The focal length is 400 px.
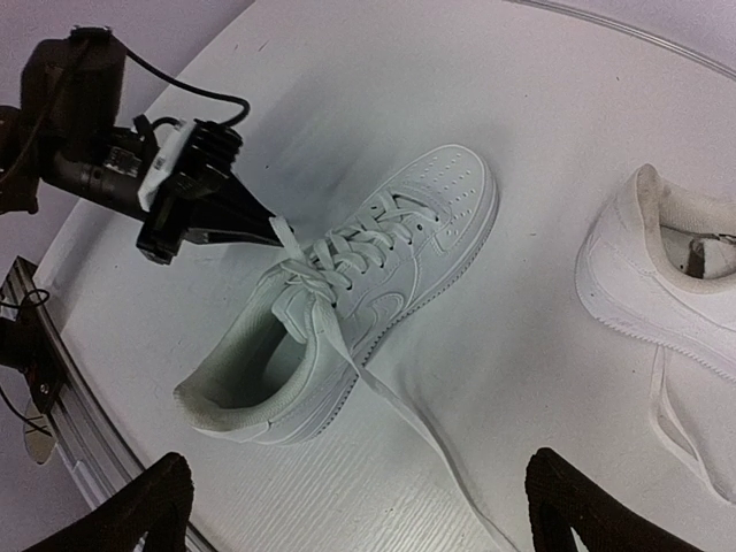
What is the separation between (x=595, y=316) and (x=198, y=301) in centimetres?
35.5

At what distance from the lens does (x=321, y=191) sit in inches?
14.87

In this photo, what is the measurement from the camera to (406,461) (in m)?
0.27

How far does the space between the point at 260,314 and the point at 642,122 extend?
389 mm

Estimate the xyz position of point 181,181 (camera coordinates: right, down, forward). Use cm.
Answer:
(-9.6, -5.2, 19.5)

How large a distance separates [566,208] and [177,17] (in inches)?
26.87

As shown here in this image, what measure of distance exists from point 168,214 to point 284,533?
25.6cm

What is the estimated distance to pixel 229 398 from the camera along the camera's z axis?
0.24 metres

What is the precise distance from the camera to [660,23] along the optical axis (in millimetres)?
334

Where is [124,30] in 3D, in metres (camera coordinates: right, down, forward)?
(-0.384, -0.403, 0.482)

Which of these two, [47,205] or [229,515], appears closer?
[229,515]

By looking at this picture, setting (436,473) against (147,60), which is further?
(147,60)

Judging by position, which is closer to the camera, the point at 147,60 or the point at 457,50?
the point at 457,50

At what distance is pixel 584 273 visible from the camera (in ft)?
0.81

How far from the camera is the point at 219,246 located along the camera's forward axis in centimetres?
39.2

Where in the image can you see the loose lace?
(411, 416)

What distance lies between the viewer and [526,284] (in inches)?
11.30

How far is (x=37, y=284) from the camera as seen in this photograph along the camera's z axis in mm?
498
